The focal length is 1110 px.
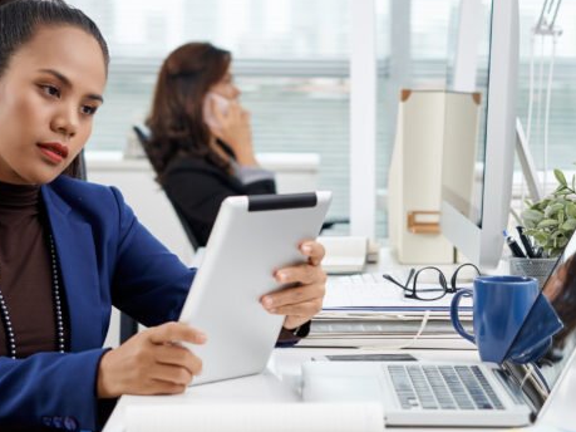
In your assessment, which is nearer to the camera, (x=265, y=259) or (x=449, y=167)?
(x=265, y=259)

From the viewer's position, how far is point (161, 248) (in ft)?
5.47

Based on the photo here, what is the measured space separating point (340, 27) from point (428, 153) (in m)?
2.36

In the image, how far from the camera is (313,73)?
459cm

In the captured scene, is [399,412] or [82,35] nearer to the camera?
[399,412]

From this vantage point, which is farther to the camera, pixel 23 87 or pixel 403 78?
pixel 403 78

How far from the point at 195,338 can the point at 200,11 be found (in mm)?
3558

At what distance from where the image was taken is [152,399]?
1.19 metres

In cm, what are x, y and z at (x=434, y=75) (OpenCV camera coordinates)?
(55, -52, 409)

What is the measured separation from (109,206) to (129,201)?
2.67 metres

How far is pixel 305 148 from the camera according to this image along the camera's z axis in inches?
181

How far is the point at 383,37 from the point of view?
4.11 metres

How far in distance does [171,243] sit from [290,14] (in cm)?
109

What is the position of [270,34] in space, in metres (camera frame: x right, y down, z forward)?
(-0.07, -0.75, 4.61)

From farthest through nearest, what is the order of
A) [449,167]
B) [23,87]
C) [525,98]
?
[525,98]
[449,167]
[23,87]

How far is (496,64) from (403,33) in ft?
8.24

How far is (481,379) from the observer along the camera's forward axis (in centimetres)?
125

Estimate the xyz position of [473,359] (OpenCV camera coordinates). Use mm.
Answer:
(236, 183, 1397)

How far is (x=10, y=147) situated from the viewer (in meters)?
1.42

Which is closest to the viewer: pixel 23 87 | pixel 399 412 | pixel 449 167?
pixel 399 412

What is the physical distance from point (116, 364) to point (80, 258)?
0.37 m

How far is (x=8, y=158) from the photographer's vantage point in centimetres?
143

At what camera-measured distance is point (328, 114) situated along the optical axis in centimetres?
457
